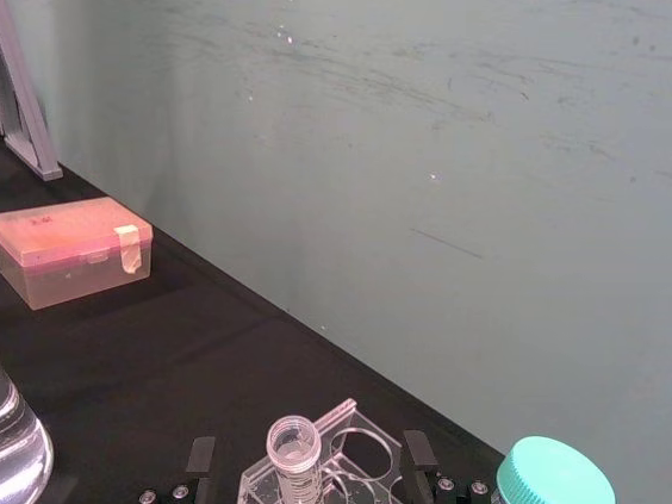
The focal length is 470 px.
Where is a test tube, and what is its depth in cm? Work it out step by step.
Location: (294, 446)
Endpoints: (276, 472), (319, 470)
Size in the image = √((319 − 276)² + (472 − 470)²) = 43 px
Actual size ≈ 1.5 cm
Distance = focal length × actual size / size in the image = 470 × 1.5 / 43 = 16.4 cm
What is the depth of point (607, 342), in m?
0.58
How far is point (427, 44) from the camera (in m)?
0.62
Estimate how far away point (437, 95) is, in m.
0.64
